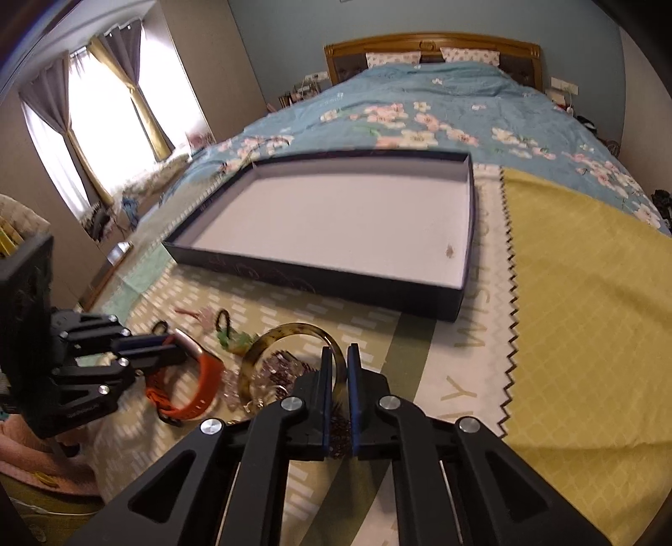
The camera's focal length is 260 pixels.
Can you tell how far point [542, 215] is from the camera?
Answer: approx. 6.9 inches
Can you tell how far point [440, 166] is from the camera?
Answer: approx. 9.3 inches
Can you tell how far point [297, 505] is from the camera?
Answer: approx. 3.8 inches
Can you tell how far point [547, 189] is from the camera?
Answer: approx. 7.4 inches
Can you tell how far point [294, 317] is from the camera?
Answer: approx. 6.8 inches
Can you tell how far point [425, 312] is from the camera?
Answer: approx. 5.7 inches
